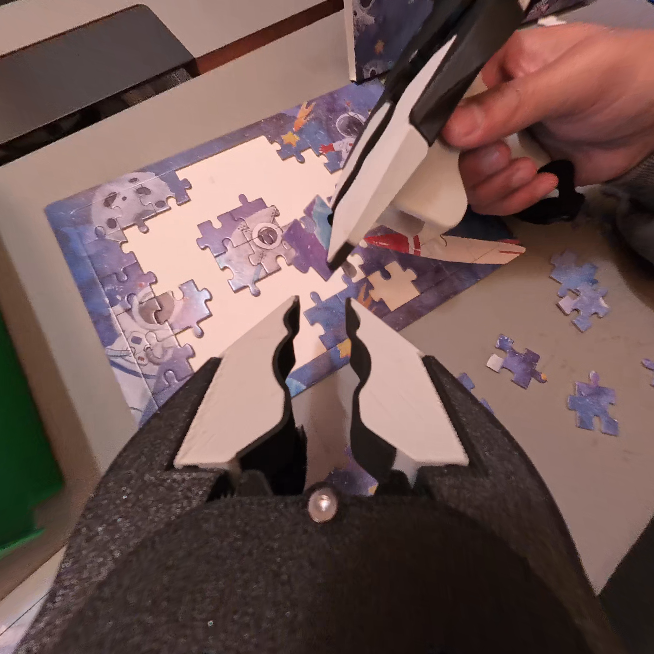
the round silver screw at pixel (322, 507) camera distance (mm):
52
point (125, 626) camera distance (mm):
38
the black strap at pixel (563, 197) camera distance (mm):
182
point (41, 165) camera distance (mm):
216
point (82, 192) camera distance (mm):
212
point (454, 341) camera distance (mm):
195
